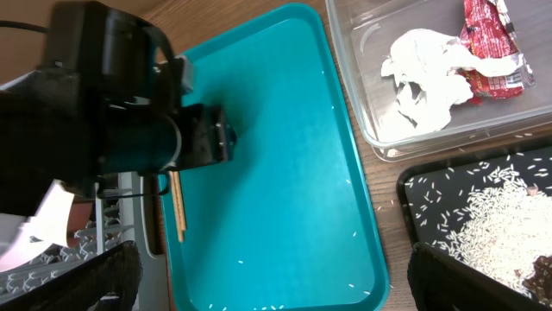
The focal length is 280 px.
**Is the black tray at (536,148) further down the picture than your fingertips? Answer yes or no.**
no

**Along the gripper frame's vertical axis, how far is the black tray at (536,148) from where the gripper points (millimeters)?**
down by 39 mm

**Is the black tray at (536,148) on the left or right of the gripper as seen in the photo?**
right

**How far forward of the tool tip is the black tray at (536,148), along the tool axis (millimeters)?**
186 mm

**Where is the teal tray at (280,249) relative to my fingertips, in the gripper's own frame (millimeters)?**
right by 8 mm, down by 196 mm and forward by 212 mm

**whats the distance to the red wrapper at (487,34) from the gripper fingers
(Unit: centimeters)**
32.2 cm

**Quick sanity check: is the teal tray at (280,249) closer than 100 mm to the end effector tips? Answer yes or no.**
no

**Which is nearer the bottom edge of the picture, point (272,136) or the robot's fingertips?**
the robot's fingertips

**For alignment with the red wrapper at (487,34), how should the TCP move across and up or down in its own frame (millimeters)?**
right by 213 mm and up by 64 mm

